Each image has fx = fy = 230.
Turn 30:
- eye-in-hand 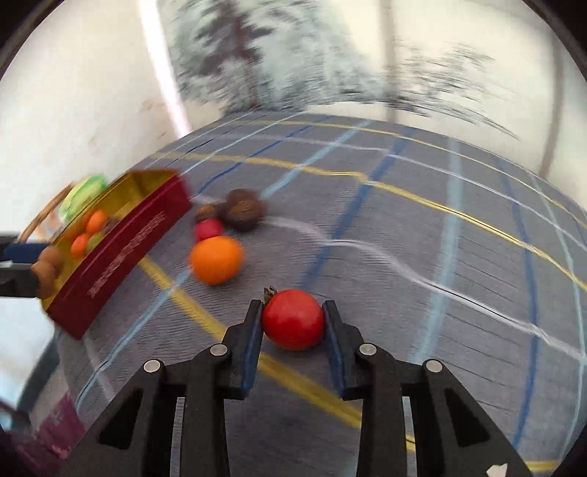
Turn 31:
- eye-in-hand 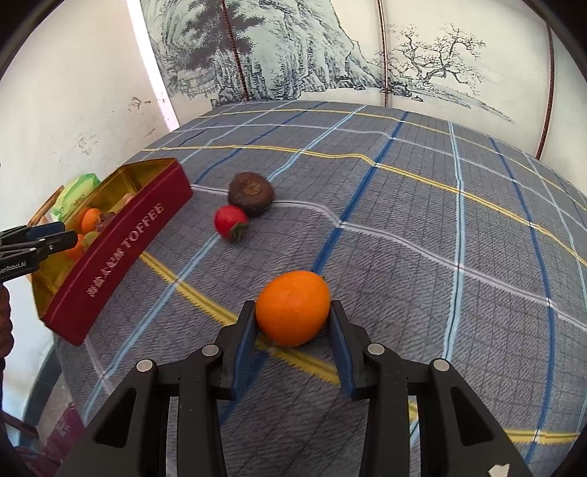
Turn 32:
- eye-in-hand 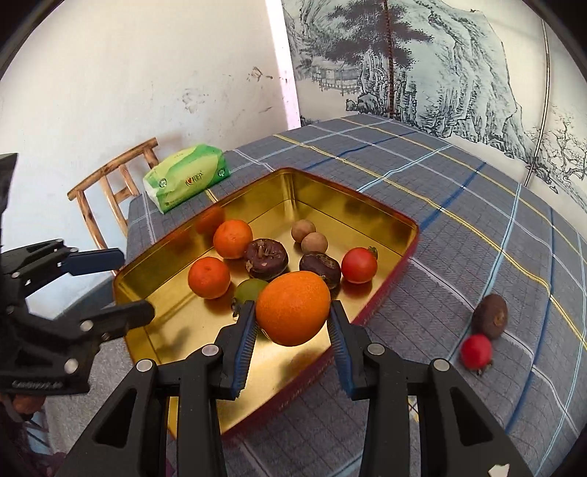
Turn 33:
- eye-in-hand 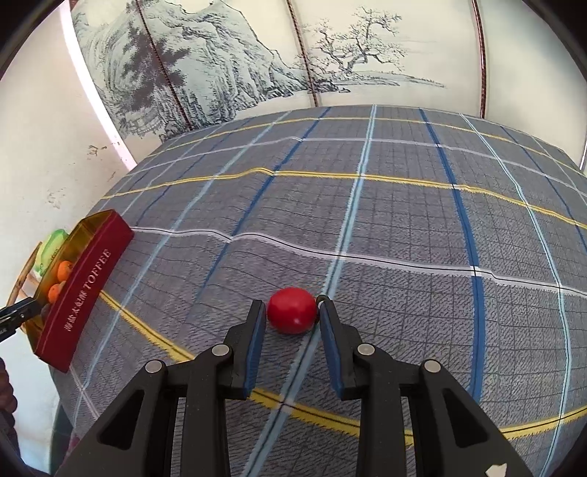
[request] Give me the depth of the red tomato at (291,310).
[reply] 11.1 centimetres.
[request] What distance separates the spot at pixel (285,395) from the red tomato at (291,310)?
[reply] Roughly 5.1 centimetres.
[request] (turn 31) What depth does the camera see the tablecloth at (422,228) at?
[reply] Depth: 16.8 centimetres.
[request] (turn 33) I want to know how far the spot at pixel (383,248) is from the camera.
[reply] About 15.9 centimetres from the camera.
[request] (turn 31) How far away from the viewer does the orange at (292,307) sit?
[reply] It's about 10.0 centimetres away.
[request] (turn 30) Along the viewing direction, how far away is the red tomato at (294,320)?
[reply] Roughly 9.9 centimetres.
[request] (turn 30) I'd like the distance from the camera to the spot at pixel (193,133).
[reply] Close to 59.1 centimetres.
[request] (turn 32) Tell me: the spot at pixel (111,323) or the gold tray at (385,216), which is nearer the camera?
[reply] Looks like the spot at pixel (111,323).
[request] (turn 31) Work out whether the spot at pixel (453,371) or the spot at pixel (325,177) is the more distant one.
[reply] That would be the spot at pixel (325,177).
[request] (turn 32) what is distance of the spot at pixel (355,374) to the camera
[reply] About 6.8 centimetres from the camera.
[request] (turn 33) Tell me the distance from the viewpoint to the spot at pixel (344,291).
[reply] 14.4 centimetres.
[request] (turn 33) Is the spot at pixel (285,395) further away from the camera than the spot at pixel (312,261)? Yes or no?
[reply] no
